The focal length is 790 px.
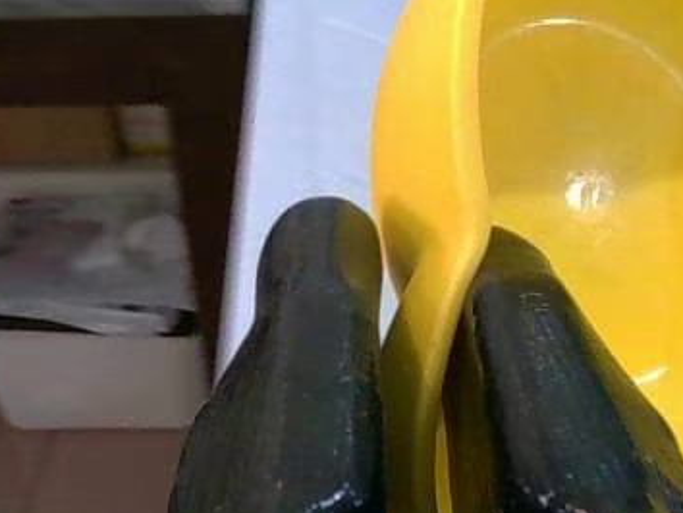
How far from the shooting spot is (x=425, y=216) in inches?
3.21

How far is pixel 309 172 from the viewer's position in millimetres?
325

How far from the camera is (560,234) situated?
149 mm

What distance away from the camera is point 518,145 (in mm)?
146

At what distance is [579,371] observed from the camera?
2.58 inches

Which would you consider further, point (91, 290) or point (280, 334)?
point (91, 290)

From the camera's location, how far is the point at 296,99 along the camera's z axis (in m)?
0.38

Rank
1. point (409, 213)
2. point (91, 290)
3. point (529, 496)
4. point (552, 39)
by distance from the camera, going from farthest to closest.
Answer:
point (91, 290) > point (552, 39) > point (409, 213) > point (529, 496)

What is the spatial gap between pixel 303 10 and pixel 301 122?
13.6 centimetres

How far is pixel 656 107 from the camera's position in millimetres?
153

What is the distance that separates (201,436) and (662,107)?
0.12 metres

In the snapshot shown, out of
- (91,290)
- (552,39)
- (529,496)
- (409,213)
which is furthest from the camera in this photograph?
(91,290)

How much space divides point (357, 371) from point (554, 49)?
0.10 metres

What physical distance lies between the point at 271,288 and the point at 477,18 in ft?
0.11

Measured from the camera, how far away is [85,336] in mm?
935

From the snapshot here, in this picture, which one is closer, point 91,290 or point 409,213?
point 409,213

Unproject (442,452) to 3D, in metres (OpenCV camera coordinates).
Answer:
(0.010, 0.019, 0.077)

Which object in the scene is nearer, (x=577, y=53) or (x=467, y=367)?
(x=467, y=367)

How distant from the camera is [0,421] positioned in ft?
3.55

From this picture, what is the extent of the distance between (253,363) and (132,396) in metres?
0.99

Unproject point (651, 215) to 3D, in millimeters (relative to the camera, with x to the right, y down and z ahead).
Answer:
(62, -8, 155)

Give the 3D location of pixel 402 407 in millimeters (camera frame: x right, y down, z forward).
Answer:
(6, 15, 77)
